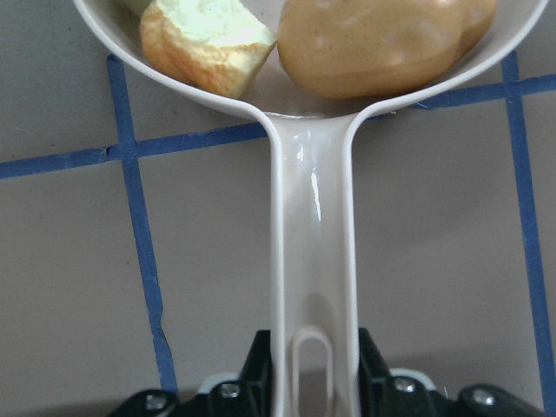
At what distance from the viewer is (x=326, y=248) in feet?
0.486

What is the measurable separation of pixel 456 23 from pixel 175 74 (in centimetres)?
12.6

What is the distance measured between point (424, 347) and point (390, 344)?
0.072 feet

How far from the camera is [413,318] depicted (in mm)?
259

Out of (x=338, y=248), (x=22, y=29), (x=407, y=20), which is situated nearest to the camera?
(x=338, y=248)

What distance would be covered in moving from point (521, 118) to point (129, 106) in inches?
9.77

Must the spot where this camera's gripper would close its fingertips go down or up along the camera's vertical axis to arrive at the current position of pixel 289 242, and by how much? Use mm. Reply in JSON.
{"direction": "up", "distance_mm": 46}

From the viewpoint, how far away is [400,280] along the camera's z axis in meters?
0.258

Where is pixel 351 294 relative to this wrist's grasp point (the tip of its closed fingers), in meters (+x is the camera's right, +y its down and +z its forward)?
(0.013, -0.028, -0.019)

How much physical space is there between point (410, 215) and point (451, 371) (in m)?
0.105

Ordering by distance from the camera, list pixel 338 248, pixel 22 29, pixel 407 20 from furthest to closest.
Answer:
pixel 22 29 → pixel 407 20 → pixel 338 248

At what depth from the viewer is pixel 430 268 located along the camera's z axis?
0.258m

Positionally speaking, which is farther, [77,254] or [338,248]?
[77,254]

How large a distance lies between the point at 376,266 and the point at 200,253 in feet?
0.371

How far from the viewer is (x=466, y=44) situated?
183 mm

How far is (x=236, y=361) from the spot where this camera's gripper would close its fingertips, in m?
0.114

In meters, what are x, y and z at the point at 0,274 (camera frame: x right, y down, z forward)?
(-0.179, 0.042, 0.258)

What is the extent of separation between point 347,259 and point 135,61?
0.402 feet

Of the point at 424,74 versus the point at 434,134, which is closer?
the point at 424,74

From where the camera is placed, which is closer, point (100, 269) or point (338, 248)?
point (338, 248)

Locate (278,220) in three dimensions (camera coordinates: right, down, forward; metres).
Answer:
(0.000, 0.004, 0.146)

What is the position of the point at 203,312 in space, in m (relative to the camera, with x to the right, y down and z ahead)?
(-0.048, 0.066, 0.259)

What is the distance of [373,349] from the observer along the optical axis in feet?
0.449

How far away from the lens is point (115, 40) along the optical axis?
179 mm

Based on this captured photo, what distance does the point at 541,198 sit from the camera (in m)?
0.255

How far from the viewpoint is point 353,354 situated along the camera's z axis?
0.134 m

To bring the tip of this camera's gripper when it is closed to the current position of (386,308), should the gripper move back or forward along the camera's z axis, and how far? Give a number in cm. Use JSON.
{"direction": "forward", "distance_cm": 9.9}
